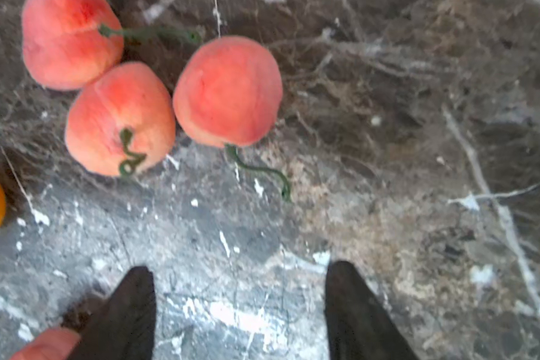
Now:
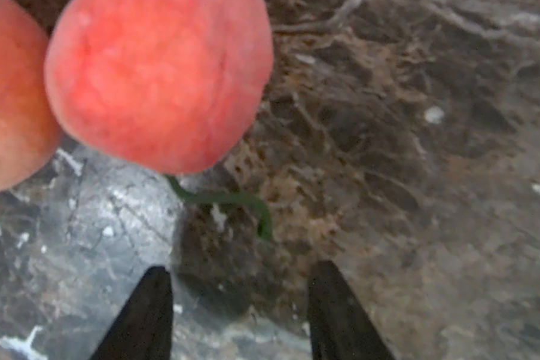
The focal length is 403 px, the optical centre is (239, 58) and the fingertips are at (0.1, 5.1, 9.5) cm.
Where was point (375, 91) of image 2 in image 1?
[342, 109]
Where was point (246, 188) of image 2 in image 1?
[274, 169]
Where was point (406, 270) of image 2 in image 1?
[370, 215]
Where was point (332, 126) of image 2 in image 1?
[320, 130]
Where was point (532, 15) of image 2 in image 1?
[422, 62]
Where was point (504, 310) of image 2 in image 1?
[432, 237]
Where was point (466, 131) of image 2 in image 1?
[394, 129]
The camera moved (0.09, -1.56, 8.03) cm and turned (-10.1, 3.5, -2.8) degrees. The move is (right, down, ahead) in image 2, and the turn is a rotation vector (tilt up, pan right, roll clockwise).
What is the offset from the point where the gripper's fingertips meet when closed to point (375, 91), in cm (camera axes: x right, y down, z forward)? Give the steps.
Same point in image 1: (342, 109)
Lens distortion: small
Without the rotation = (342, 109) rotated by (10.1, -3.5, 2.8) degrees = (315, 42)
Disparity in x = 315 − 375 = -60 px
Pixels from centre = 315 − 239 = 76 px
Depth = (focal length × move right − pixels from centre × move ahead) ÷ disparity = (403 × 0.09 − 76 × 8.03) ÷ (-60) = (36.27 − 610.28) ÷ (-60) = -574.01 ÷ (-60) = 9.6 cm
Right of the camera = (x − centre x) × depth ÷ focal length = (375 − 239) × 9.6 ÷ 403 = 3.2 cm
Down from the camera = (y − centre y) × depth ÷ focal length = (91 − 58) × 9.6 ÷ 403 = 0.8 cm
Offset = (right, down, depth) − fingertips = (3.2, 0.8, 9.6) − (0.1, 5.1, 9.5) = (3.1, -4.3, 0.1) cm
Would the fingertips close on that exact spot? no
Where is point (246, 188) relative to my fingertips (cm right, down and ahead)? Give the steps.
Same point in image 1: (274, 169)
Lens distortion: small
Without the rotation = (274, 169) rotated by (10.1, -3.5, 2.8) degrees = (245, 96)
Disparity in y = 96 − 188 = -92 px
Pixels from centre = 96 − 58 = 38 px
Depth = (focal length × move down − pixels from centre × move ahead) ÷ disparity = (403 × (-1.56) − 38 × 8.03) ÷ (-92) = (-628.68 − 305.14) ÷ (-92) = -933.82 ÷ (-92) = 10.2 cm
Right of the camera ≈ 0.2 cm
Down from the camera ≈ 3.1 cm
Offset = (right, down, depth) − fingertips = (0.2, 3.1, 10.2) − (0.1, 5.1, 9.5) = (0.1, -2.0, 0.7) cm
Would the fingertips close on that exact spot? no
